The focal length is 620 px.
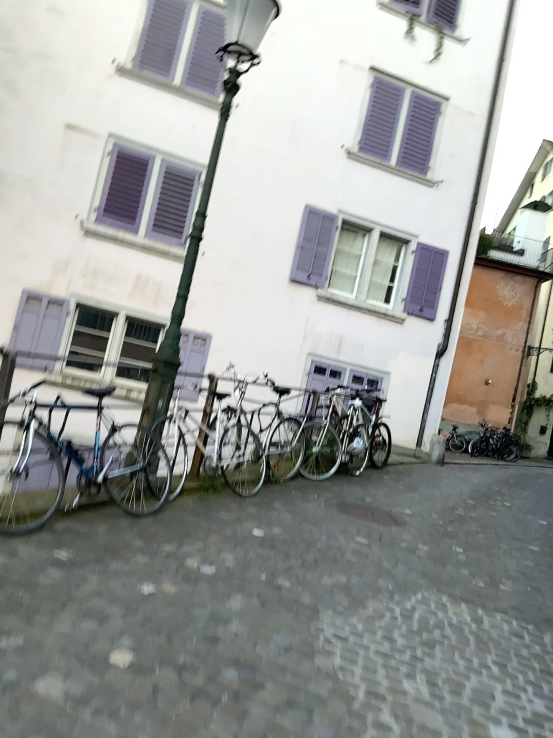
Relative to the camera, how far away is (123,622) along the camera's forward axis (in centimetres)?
259

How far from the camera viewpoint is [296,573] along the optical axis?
144 inches

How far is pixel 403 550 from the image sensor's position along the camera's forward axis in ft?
15.1

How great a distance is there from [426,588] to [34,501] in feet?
8.13

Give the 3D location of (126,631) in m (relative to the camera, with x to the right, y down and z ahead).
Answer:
(-0.61, 1.10, 2.52)

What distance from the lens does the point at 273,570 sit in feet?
11.9

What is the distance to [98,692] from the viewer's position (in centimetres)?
208

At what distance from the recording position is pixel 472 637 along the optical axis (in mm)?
3271

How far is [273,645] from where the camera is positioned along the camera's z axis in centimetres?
267

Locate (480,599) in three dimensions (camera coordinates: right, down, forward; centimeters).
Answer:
(131, 152, 393)

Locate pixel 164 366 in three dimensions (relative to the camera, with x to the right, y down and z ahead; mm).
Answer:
(-878, 40, 4855)

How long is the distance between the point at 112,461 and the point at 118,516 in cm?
36

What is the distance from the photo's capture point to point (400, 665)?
108 inches

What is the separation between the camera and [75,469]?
3.91 metres

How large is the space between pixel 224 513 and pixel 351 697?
231 centimetres
